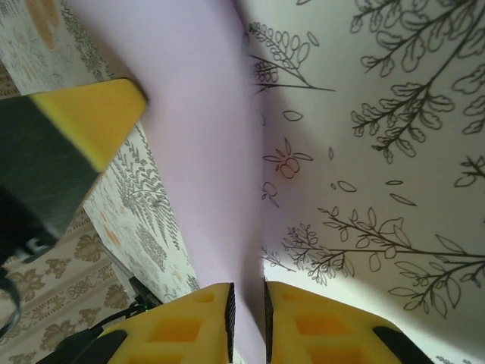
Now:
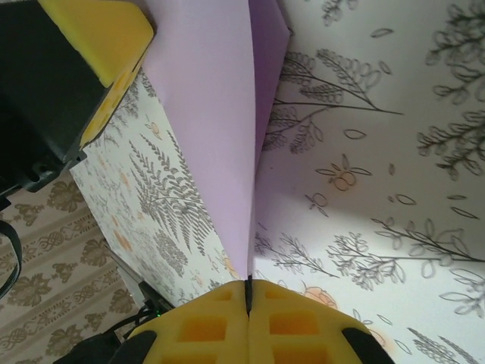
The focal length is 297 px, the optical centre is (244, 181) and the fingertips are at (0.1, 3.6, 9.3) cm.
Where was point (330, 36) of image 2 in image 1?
[259, 7]
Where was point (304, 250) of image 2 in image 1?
[262, 244]
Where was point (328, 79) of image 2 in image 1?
[262, 55]
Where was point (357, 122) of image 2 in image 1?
[293, 102]
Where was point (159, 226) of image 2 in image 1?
[139, 220]
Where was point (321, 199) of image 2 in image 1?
[271, 189]
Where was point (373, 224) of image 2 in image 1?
[320, 214]
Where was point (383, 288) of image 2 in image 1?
[336, 283]
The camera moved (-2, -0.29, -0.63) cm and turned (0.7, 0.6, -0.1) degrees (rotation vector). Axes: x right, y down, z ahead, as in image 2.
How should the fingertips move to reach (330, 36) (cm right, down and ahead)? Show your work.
Match in image 1: (259, 7)
Lens distortion: small
Corrected for the turn = (259, 7) rotated by (-0.7, -0.6, 0.1) degrees = (256, 12)
Shift in x = 256 − 330 = -74 px
Pixels from centre = 256 − 244 = 12 px
Depth = (focal length × move right − pixels from centre × move ahead) ÷ shift = (297 × (-2) − 12 × (-0.63)) ÷ (-74) = (-594 − (-7.56)) ÷ (-74) = -586.44 ÷ (-74) = 7.9 cm
Right of the camera = (x − centre x) × depth ÷ focal length = (330 − 244) × 7.9 ÷ 297 = 2.3 cm
Down from the camera = (y − centre y) × depth ÷ focal length = (36 − 181) × 7.9 ÷ 297 = -3.9 cm
From the fingertips = (right, down, depth) − fingertips = (2.3, -3.9, 7.9) − (0.1, 3.6, 9.3) = (2.2, -7.5, -1.4) cm
Would closing now pinch that exact spot? no
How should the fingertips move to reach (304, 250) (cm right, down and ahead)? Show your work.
Match in image 1: (262, 244)
Lens distortion: small
Corrected for the turn = (262, 244) rotated by (-0.7, -0.6, 0.1) degrees = (259, 248)
Shift in x = 259 − 304 = -45 px
Pixels from centre = 259 − 244 = 15 px
Depth = (focal length × move right − pixels from centre × move ahead) ÷ shift = (297 × (-2) − 15 × (-0.63)) ÷ (-45) = (-594 − (-9.45)) ÷ (-45) = -584.55 ÷ (-45) = 13.0 cm
Right of the camera = (x − centre x) × depth ÷ focal length = (304 − 244) × 13.0 ÷ 297 = 2.6 cm
Down from the camera = (y − centre y) × depth ÷ focal length = (250 − 181) × 13.0 ÷ 297 = 3.0 cm
From the fingertips = (right, down, depth) − fingertips = (2.6, 3.0, 13.0) − (0.1, 3.6, 9.3) = (2.5, -0.6, 3.7) cm
Would closing now pinch that exact spot? no
